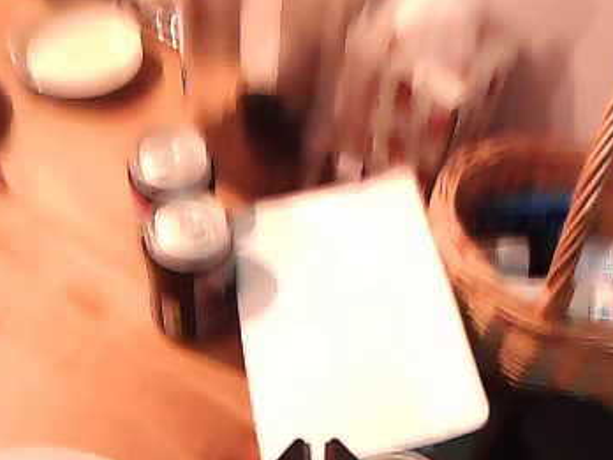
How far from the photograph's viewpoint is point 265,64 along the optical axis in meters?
0.737

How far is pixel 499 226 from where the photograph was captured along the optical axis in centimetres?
64.2

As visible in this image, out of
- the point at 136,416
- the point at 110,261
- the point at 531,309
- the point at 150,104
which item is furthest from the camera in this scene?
the point at 150,104

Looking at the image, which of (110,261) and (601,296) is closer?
(601,296)

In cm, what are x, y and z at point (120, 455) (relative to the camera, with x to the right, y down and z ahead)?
(-13.3, 16.2, 56.1)

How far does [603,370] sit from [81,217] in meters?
0.442

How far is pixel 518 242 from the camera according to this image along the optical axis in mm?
621

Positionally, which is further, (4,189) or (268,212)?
(4,189)

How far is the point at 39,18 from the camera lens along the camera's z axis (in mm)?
823

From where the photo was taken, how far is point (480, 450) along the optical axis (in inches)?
21.46

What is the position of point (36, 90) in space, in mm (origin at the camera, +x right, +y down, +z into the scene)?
(-265, -135, 797)

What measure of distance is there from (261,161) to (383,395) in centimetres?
26.6

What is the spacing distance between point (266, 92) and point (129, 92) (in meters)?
0.156

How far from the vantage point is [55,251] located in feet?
2.211

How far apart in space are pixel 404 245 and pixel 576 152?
0.536 ft

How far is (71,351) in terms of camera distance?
2.010ft

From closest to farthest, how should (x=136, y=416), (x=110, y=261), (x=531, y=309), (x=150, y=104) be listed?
(x=531, y=309), (x=136, y=416), (x=110, y=261), (x=150, y=104)

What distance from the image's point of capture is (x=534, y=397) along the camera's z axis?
55.7cm

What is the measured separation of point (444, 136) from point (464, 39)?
0.078 metres

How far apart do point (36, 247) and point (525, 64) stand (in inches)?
17.72

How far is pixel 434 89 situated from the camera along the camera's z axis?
654mm

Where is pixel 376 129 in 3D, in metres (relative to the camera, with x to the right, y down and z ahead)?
(0.060, -0.086, 0.697)
